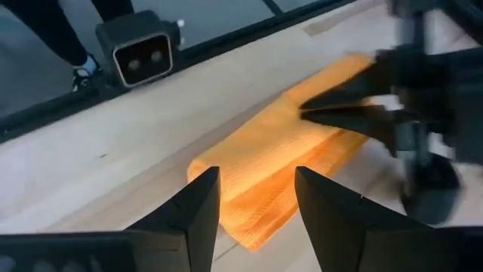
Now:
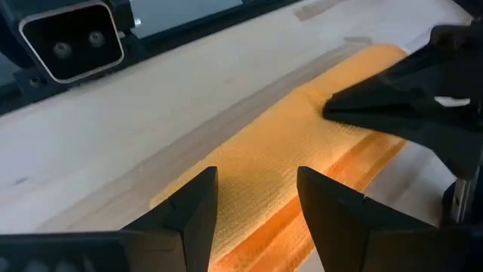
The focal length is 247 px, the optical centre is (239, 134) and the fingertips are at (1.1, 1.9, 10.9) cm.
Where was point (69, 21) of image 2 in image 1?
[141, 46]
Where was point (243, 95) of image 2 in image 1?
[258, 98]
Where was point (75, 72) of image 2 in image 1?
[138, 79]
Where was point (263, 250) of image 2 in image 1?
[265, 207]
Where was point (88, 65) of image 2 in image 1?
[148, 74]
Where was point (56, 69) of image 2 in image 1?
[127, 78]
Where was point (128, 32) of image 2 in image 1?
[174, 48]
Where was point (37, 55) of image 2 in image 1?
[119, 69]
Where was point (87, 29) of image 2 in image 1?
[151, 50]
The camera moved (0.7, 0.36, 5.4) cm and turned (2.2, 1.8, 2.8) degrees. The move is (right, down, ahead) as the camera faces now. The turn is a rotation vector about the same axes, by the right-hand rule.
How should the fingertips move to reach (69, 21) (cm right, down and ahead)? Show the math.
Same point in image 1: (141, 46)
Lens distortion: small
Corrected for the turn = (141, 46) rotated by (-2.2, -1.8, -2.8) degrees = (129, 61)
Shift in x = 129 − 69 = 60 px
Pixels from centre = 129 − 239 = -110 px
Depth = (focal length × move right − pixels from centre × move ahead) ÷ shift = (247 × 0.7 − (-110) × 5.4) ÷ 60 = (172.9 − (-594)) ÷ 60 = 766.9 ÷ 60 = 12.8 cm
Right of the camera ≈ -9.0 cm
Down from the camera ≈ -5.9 cm
From the fingertips = (right, down, depth) − fingertips = (-9.0, -5.9, 12.8) − (1.1, 1.9, 10.9) = (-10.1, -7.8, 1.9) cm
Between the fingers? no
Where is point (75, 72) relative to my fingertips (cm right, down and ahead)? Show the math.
Same point in image 1: (138, 79)
Lens distortion: small
Corrected for the turn = (138, 79) rotated by (-2.2, -1.8, -2.8) degrees = (127, 93)
Shift in x = 127 − 75 = 52 px
Pixels from centre = 127 − 239 = -112 px
Depth = (focal length × move right − pixels from centre × move ahead) ÷ shift = (247 × 0.7 − (-112) × 5.4) ÷ 52 = (172.9 − (-604.8)) ÷ 52 = 777.7 ÷ 52 = 15.0 cm
Right of the camera = (x − centre x) × depth ÷ focal length = (75 − 239) × 15.0 ÷ 247 = -10.0 cm
Down from the camera = (y − centre y) × depth ÷ focal length = (72 − 134) × 15.0 ÷ 247 = -3.8 cm
From the fingertips = (right, down, depth) − fingertips = (-10.0, -3.8, 15.0) − (1.1, 1.9, 10.9) = (-11.1, -5.7, 4.1) cm
Between the fingers? no
